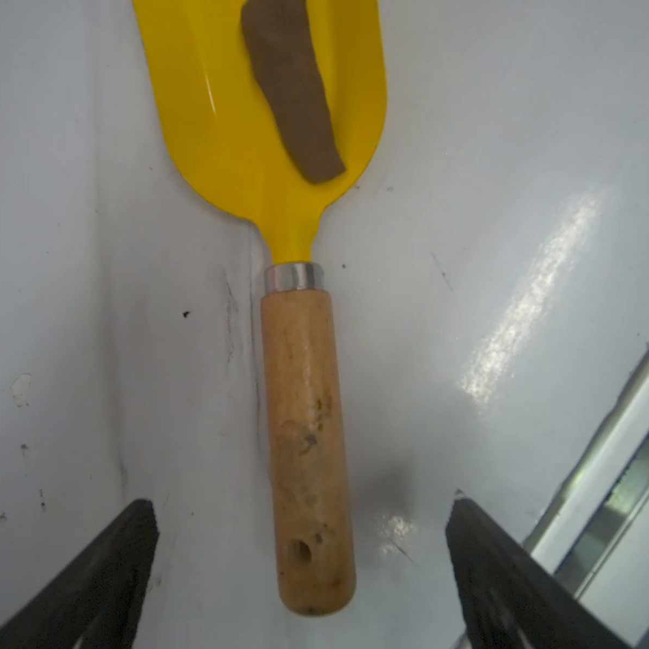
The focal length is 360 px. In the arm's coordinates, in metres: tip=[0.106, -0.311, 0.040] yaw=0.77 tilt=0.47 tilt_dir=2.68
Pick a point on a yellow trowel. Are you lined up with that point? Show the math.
Yellow trowel: pixel (309, 428)
Going straight down, the gripper lands at: (303, 522)
Gap right in the image ≈ 0.001 m
Gap up in the image ≈ 0.023 m
Image right, in the arm's axes = (cos(yaw), sin(yaw)) = (cos(0.77), sin(0.77)) = (0.718, 0.696)
Image up, in the arm's axes = (-sin(yaw), cos(yaw)) = (-0.696, 0.718)
Move = gap right · image right + gap up · image up = 0.001 · (0.718, 0.696) + 0.023 · (-0.696, 0.718) = (-0.015, 0.017) m
New position = tip + move = (0.106, -0.311) + (-0.015, 0.017) = (0.091, -0.294) m
Length of the move = √((-0.015)² + 0.017²) = 0.023 m
Lined up (within 0.02 m)? 0.023 ≥ 0.02, so no
